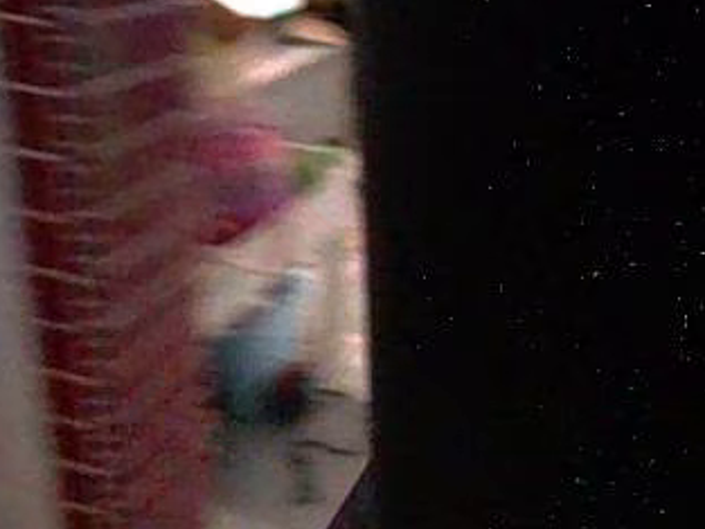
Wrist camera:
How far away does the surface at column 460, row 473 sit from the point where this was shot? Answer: 62 millimeters
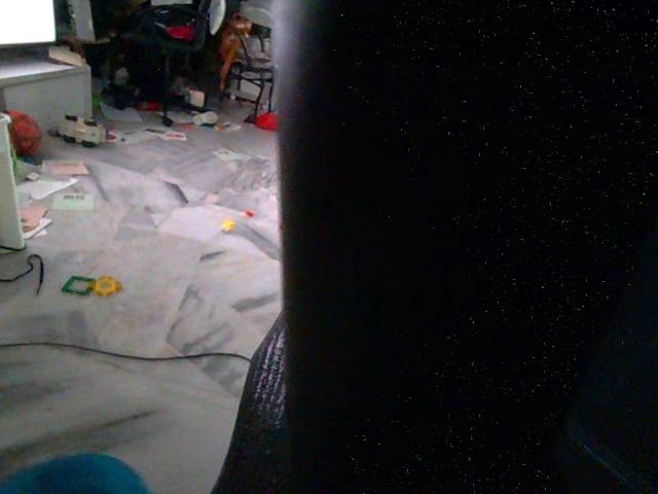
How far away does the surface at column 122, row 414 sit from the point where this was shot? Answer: 897 millimeters
